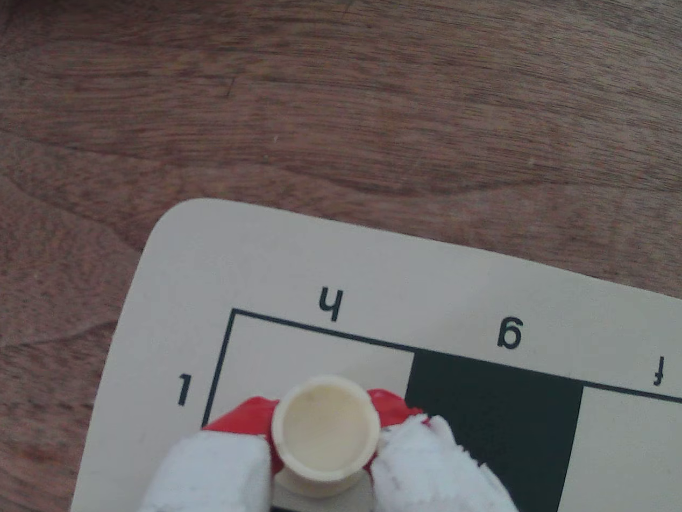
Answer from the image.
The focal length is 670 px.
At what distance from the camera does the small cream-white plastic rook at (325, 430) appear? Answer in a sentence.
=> It's roughly 10.5 cm from the lens.
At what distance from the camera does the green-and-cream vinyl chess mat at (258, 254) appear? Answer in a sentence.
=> It's roughly 13.8 cm from the lens.
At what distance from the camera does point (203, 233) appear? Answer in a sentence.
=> It's roughly 13.9 cm from the lens.
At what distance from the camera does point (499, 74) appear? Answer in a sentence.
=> It's roughly 15.1 cm from the lens.
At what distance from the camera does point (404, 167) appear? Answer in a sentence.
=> It's roughly 14.4 cm from the lens.
